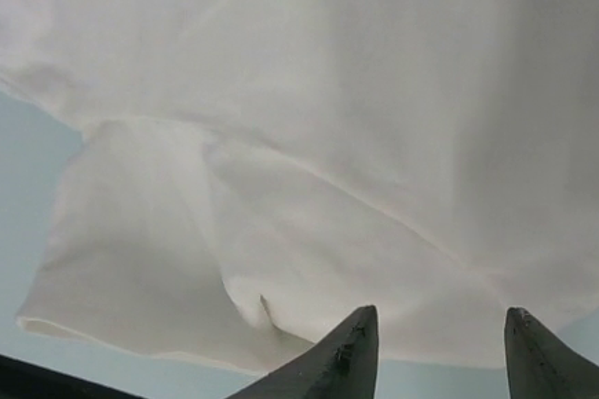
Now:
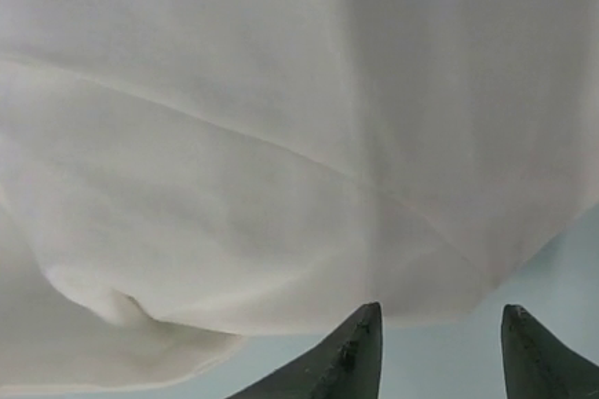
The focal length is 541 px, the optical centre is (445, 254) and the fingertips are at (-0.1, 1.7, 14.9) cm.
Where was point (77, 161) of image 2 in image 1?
[270, 210]
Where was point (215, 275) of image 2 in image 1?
[332, 305]
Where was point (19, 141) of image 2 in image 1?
[233, 192]
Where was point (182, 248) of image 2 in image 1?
[315, 282]
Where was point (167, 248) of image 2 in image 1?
[305, 280]
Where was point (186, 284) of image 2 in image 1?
[311, 307]
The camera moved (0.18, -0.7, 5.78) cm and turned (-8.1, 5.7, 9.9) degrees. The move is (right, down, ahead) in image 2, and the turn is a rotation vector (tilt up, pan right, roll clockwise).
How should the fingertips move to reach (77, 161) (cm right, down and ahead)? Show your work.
Same point in image 1: (270, 210)
Lens distortion: small
Without the rotation = (270, 210) rotated by (8.1, -5.7, -9.9) degrees = (193, 166)
Disparity in x = 193 − 77 = 116 px
Pixels from centre = 193 − 445 = -252 px
Depth = (focal length × move right − pixels from centre × move ahead) ÷ disparity = (541 × 0.18 − (-252) × 5.78) ÷ 116 = (97.38 − (-1456.56)) ÷ 116 = 1553.94 ÷ 116 = 13.4 cm
Right of the camera ≈ -9.3 cm
Down from the camera ≈ -2.3 cm
Offset = (right, down, depth) − fingertips = (-9.3, -2.3, 13.4) − (-0.1, 1.7, 14.9) = (-9.2, -4.0, -1.5) cm
Between the fingers? no
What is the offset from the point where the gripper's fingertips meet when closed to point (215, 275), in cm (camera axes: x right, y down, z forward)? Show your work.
Same point in image 1: (332, 305)
Lens distortion: small
Without the rotation = (332, 305) rotated by (8.1, -5.7, -9.9) degrees = (280, 253)
Disparity in x = 280 − 215 = 65 px
Pixels from centre = 280 − 445 = -165 px
Depth = (focal length × move right − pixels from centre × move ahead) ÷ disparity = (541 × 0.18 − (-165) × 5.78) ÷ 65 = (97.38 − (-953.7)) ÷ 65 = 1051.08 ÷ 65 = 16.2 cm
Right of the camera = (x − centre x) × depth ÷ focal length = (215 − 445) × 16.2 ÷ 541 = -6.9 cm
Down from the camera = (y − centre y) × depth ÷ focal length = (275 − 254) × 16.2 ÷ 541 = 0.6 cm
Offset = (right, down, depth) − fingertips = (-6.9, 0.6, 16.2) − (-0.1, 1.7, 14.9) = (-6.8, -1.1, 1.3) cm
Between the fingers? no
